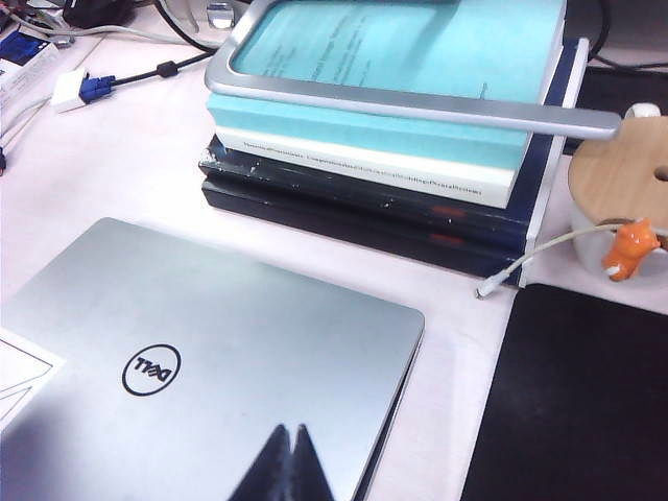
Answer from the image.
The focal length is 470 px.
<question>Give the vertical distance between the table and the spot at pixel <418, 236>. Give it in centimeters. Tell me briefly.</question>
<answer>The spot at pixel <418, 236> is 2.5 cm above the table.</answer>
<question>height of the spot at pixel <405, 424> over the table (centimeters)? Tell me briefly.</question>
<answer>Relative to the table, the height of the spot at pixel <405, 424> is 0.0 cm.</answer>
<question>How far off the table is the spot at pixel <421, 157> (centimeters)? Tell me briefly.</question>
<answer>Relative to the table, the height of the spot at pixel <421, 157> is 7.1 cm.</answer>
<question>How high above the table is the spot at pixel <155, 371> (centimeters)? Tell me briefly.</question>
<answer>The spot at pixel <155, 371> is 1.8 cm above the table.</answer>
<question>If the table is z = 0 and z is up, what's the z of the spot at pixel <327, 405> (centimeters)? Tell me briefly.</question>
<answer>Measured up from the table, the spot at pixel <327, 405> is at 1.5 cm.</answer>
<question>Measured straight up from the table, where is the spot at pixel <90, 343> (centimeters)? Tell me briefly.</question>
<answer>Relative to the table, the height of the spot at pixel <90, 343> is 1.9 cm.</answer>
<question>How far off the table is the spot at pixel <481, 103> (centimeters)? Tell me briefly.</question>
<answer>Relative to the table, the height of the spot at pixel <481, 103> is 10.0 cm.</answer>
